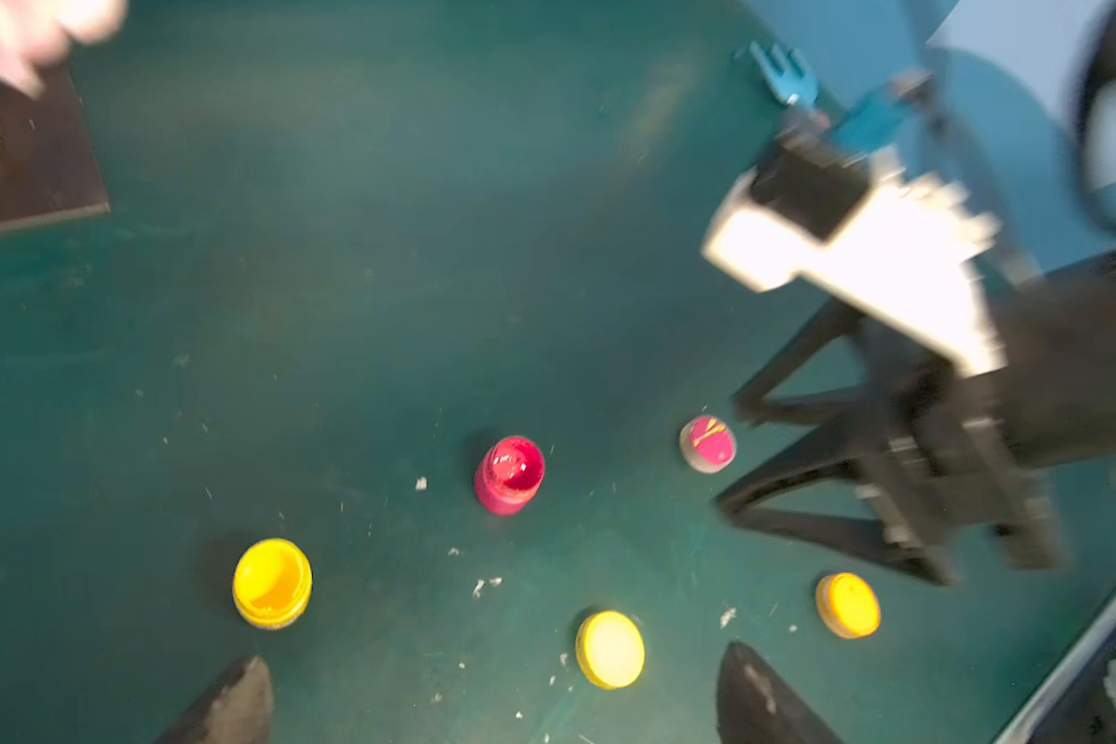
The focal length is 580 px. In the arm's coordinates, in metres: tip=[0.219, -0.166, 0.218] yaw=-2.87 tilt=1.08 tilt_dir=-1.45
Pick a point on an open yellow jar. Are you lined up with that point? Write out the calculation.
Open yellow jar: pixel (270, 584)
Going straight down, the gripper lands at: (365, 721)
Offset right in the image: about -0.048 m
Offset up in the image: about 0.047 m
Image right, in the arm's axes = (cos(yaw), sin(yaw)) = (cos(-2.87), sin(-2.87)) = (-0.963, -0.268)
Image up, in the arm's axes = (-sin(yaw), cos(yaw)) = (0.268, -0.963)
Move = offset right * image right + offset up * image up = -0.048 * (-0.963, -0.268) + 0.047 * (0.268, -0.963) = (0.059, -0.032) m
Target = tip + move = (0.219, -0.166) + (0.059, -0.032) = (0.278, -0.198) m
Distance to move = sqrt(0.059^2 + (-0.032)^2) = 0.067 m
Lined up (within 0.02 m)? 0.067 >= 0.02, so no
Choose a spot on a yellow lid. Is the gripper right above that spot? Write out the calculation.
Yellow lid: pixel (609, 648)
Going straight down, the gripper lands at: (365, 721)
Offset right in the image: about 0.117 m
Offset up in the image: about 0.030 m
Image right, in the arm's axes = (cos(yaw), sin(yaw)) = (cos(-2.87), sin(-2.87)) = (-0.963, -0.268)
Image up, in the arm's axes = (-sin(yaw), cos(yaw)) = (0.268, -0.963)
Move = offset right * image right + offset up * image up = 0.117 * (-0.963, -0.268) + 0.030 * (0.268, -0.963) = (-0.105, -0.060) m
Target = tip + move = (0.219, -0.166) + (-0.105, -0.060) = (0.114, -0.226) m
Distance to move = sqrt((-0.105)^2 + (-0.060)^2) = 0.121 m
Lined up (within 0.02 m)? 0.121 >= 0.02, so no
